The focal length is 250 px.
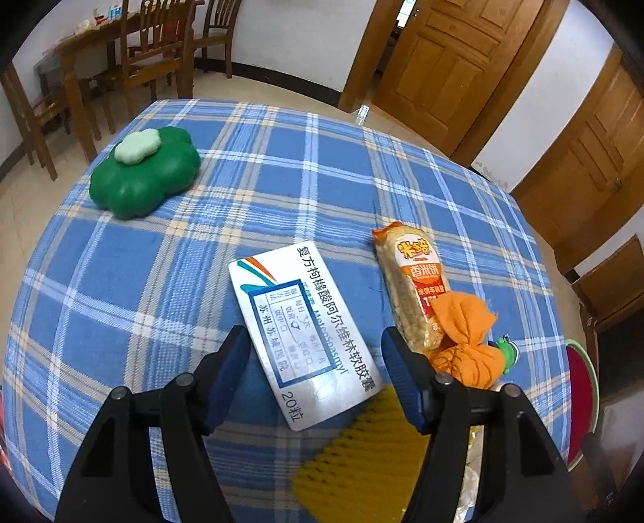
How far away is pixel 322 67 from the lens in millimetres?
1269

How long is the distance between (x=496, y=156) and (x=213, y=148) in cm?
166.4

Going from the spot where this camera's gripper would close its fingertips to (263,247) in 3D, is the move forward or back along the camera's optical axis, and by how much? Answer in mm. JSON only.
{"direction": "forward", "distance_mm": 19}

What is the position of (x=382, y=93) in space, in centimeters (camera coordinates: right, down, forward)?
(49.5, -134.9, 153.8)

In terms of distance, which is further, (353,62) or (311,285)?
(353,62)

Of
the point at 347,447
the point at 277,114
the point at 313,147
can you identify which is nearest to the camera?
the point at 347,447

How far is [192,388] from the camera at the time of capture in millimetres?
67

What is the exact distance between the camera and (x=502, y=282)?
0.191 meters

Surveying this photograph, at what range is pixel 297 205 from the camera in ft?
0.570

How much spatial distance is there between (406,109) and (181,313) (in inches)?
77.96

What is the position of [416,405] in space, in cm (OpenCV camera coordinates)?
(3.2, 4.6, 6.8)

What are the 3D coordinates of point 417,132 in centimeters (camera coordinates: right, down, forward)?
(74.4, -101.1, 156.7)

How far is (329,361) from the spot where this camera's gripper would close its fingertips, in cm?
2.0

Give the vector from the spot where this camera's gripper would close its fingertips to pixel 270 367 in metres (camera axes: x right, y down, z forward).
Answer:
(-0.023, 0.013, -0.022)

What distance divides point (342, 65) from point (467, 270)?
165.6 centimetres

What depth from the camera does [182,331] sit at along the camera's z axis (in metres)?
0.113

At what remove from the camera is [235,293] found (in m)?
0.131

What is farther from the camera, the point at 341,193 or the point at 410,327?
the point at 341,193

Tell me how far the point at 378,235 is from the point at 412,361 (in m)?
0.091

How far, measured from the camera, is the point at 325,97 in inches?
56.89

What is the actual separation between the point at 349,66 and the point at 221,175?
5.267 ft

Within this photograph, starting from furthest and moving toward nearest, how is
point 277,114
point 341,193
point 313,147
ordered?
1. point 277,114
2. point 313,147
3. point 341,193

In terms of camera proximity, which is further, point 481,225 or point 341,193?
point 481,225

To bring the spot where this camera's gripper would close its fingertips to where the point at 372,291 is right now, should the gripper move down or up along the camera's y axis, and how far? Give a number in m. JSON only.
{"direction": "up", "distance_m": 0.019}

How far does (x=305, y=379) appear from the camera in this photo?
10.9 centimetres

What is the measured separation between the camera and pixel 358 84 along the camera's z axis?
4.213ft

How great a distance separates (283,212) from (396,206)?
0.097 m
